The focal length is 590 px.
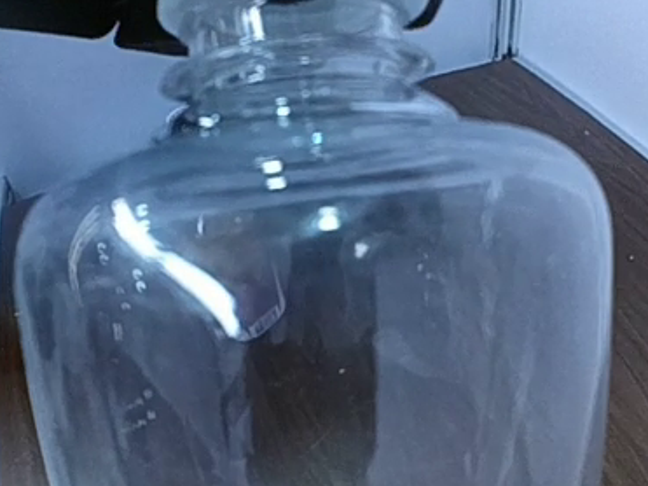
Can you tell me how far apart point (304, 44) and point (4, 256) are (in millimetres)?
627

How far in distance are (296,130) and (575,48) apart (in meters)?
0.754

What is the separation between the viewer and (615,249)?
1.637ft

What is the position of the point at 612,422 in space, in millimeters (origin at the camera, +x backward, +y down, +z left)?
(-375, 128, -204)

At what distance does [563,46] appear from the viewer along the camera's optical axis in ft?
2.324

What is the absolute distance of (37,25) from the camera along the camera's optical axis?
0.111 m

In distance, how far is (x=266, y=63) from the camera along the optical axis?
49mm

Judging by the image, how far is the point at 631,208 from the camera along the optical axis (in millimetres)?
536

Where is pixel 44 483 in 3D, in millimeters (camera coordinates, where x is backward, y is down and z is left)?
(-382, 176, 209)

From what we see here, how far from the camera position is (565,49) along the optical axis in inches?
27.78

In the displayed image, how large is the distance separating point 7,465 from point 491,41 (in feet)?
2.608

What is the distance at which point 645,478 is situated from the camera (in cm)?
34.0

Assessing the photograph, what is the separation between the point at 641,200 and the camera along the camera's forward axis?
0.545 metres

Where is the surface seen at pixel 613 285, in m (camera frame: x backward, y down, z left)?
(-0.466, 0.036, -0.248)

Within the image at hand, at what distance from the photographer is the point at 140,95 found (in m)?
0.695
